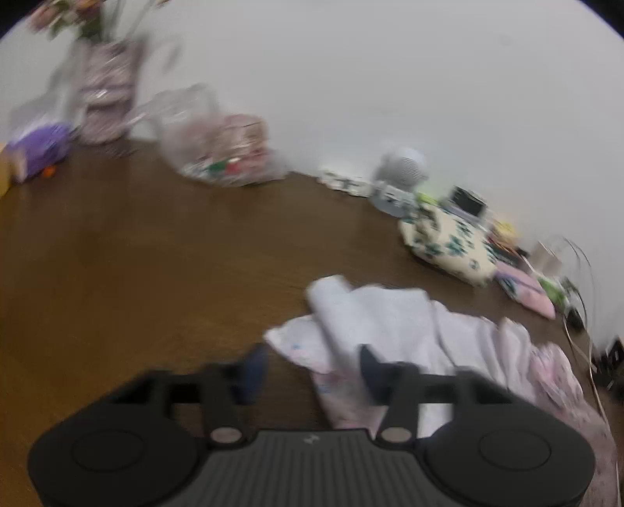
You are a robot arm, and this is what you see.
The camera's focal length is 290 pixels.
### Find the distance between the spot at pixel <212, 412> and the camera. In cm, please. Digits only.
6.9

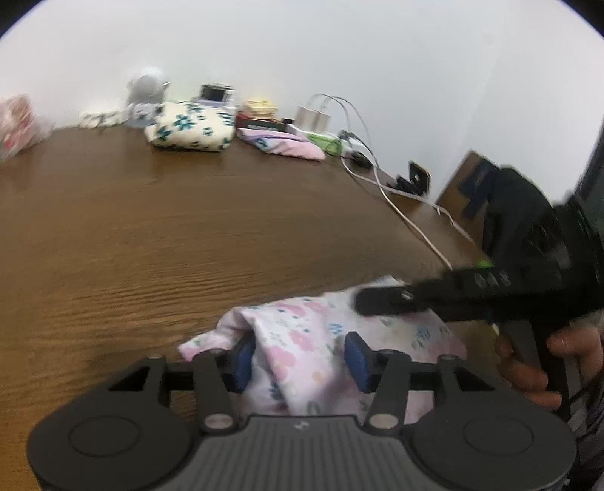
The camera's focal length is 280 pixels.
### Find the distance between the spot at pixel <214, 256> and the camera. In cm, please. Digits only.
22.9

